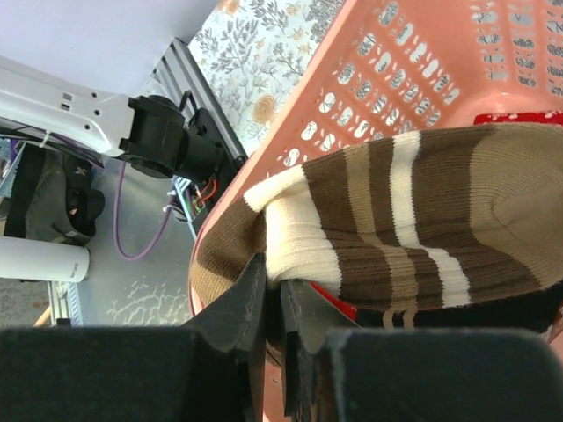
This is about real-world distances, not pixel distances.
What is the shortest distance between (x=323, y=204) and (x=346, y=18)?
0.145 m

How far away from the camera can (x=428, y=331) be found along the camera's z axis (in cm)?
3.4

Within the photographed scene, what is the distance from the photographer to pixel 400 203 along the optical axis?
148mm

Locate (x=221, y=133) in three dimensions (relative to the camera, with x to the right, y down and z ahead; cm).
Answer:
(-8.7, -11.2, 54.9)

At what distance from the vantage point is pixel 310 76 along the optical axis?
0.240 metres

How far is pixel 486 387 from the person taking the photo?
31 mm

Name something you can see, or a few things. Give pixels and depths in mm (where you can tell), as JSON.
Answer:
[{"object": "black sock", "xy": [499, 309]}, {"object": "pink basket", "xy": [444, 70], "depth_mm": 298}]

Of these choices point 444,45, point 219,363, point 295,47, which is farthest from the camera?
point 295,47

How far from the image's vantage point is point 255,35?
55.3cm

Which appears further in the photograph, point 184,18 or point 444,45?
point 184,18

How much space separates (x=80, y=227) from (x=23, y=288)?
1.713 m

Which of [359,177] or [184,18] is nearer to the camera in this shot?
[359,177]

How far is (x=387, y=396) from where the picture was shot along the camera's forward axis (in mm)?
30

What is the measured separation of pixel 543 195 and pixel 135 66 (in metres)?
0.729

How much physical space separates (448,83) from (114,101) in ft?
1.061

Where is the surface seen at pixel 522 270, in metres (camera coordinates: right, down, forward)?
(0.087, 0.021, 0.137)

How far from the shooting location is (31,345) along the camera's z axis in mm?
33

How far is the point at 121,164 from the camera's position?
72.0 centimetres
